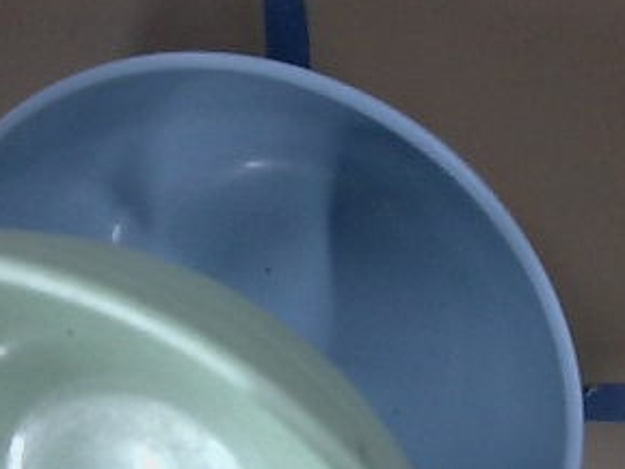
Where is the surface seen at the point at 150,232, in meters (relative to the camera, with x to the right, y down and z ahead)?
(-0.038, 0.000, 0.237)

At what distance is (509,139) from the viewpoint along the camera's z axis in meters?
0.218

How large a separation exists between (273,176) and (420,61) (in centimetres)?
4.2

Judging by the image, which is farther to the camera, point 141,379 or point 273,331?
point 141,379

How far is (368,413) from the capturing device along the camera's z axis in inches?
5.63

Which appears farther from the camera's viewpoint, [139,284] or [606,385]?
[606,385]

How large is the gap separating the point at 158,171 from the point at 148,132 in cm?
1.0

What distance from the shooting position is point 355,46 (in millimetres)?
222

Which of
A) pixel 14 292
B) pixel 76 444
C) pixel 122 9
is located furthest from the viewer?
pixel 122 9

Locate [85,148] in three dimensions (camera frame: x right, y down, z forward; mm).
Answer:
(-50, -19, 225)

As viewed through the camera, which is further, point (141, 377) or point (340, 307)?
point (340, 307)

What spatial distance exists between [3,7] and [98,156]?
4.6 centimetres

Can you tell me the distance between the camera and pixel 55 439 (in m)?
0.177

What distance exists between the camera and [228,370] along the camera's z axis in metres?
0.116

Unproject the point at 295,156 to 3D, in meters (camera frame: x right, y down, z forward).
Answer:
(-0.004, -0.017, 0.227)

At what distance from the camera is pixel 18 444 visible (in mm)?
178

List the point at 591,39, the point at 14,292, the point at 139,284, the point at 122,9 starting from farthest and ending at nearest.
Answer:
1. the point at 122,9
2. the point at 591,39
3. the point at 14,292
4. the point at 139,284

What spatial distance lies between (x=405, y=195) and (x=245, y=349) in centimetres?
10.8

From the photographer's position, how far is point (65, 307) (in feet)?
0.508

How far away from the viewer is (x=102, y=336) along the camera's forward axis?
16.1 centimetres

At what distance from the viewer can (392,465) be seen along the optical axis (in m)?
0.132

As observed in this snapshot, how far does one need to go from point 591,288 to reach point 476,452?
0.048m

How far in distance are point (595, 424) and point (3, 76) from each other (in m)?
0.163
